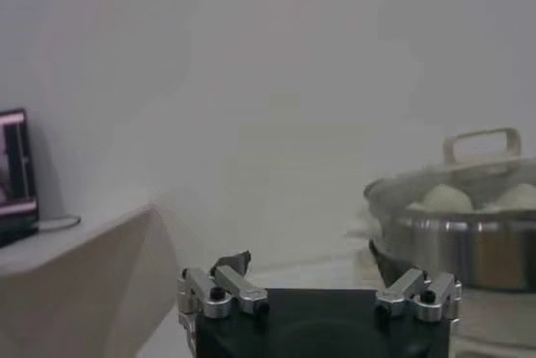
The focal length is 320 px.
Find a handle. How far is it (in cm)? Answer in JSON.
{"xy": [512, 134], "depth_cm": 69.1}
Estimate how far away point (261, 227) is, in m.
0.751
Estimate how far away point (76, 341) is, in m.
0.818
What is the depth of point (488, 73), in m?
0.672
